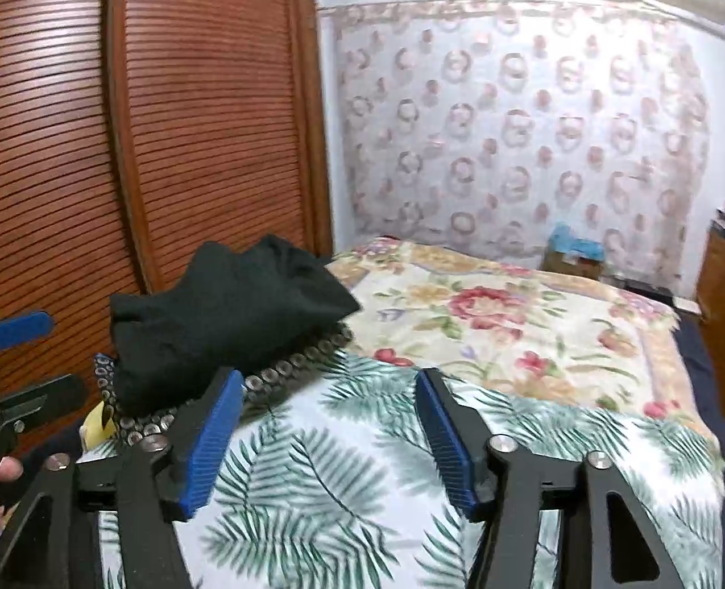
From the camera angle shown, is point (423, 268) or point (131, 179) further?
point (423, 268)

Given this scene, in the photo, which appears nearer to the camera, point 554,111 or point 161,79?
point 161,79

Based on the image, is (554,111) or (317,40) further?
(317,40)

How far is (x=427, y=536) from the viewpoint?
20.2 cm

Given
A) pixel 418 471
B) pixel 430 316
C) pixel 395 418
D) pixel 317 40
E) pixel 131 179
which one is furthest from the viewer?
pixel 317 40

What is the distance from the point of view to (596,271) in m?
1.474

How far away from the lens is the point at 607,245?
159.2cm

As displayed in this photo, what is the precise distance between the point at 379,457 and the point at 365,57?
2.228 meters

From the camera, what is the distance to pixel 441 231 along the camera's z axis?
2108mm

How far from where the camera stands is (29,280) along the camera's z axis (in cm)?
54.8

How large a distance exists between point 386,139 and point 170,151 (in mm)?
1504

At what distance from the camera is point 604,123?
1364 mm

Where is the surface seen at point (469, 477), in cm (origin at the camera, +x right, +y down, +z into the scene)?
(2.5, 4.2, 7.2)

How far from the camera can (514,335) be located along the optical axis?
2.947 ft

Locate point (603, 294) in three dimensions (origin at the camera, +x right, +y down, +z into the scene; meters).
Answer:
(0.887, 0.007, 1.086)

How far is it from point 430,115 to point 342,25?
0.850 m

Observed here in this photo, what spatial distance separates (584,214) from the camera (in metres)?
1.617

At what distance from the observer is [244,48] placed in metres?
0.907

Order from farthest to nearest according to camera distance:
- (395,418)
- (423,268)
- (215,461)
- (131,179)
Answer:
(423,268)
(131,179)
(395,418)
(215,461)

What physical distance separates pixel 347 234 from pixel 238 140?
4.901ft

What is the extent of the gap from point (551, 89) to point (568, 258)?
88.9 centimetres

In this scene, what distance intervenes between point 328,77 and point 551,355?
6.730 feet

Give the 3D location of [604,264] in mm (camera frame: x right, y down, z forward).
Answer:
(1313, -149, 1589)
